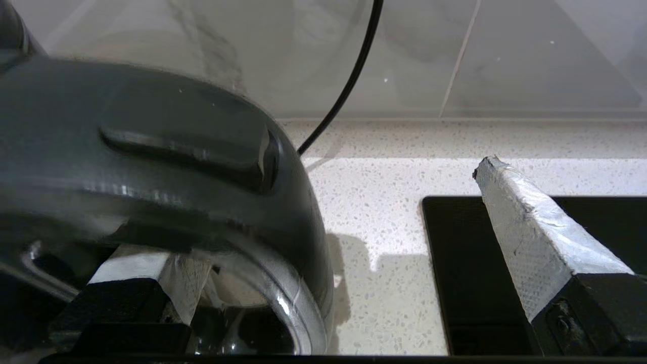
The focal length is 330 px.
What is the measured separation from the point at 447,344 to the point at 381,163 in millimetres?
179

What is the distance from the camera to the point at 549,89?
0.307 m

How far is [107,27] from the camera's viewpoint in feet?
0.853

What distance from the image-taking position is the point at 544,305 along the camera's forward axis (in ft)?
0.264

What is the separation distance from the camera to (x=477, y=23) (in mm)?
256

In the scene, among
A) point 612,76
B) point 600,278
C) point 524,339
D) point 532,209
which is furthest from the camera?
point 612,76

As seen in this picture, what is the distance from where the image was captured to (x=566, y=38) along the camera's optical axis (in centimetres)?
26.6

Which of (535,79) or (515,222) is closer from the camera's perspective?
(515,222)

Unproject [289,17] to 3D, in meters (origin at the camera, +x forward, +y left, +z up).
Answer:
(0.254, 0.027, 0.131)

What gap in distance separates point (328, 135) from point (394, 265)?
0.147 m

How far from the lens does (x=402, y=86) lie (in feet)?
1.002

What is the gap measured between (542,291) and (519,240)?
16mm

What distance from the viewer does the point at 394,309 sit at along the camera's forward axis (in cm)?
26.4

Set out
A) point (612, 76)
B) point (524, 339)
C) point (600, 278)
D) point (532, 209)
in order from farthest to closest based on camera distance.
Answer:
point (612, 76) → point (524, 339) → point (532, 209) → point (600, 278)

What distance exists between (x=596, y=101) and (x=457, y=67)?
0.500 feet

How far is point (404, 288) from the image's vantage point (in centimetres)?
27.4

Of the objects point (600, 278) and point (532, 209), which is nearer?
point (600, 278)

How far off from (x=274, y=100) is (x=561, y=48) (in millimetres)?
253

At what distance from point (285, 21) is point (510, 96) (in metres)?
0.221

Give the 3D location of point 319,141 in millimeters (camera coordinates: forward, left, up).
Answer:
(347, 6, 47)

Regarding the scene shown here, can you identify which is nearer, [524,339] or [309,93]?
[524,339]

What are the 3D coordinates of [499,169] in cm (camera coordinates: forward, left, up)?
(10.9, -5.8, 0.6)

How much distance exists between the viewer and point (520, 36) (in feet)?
0.869
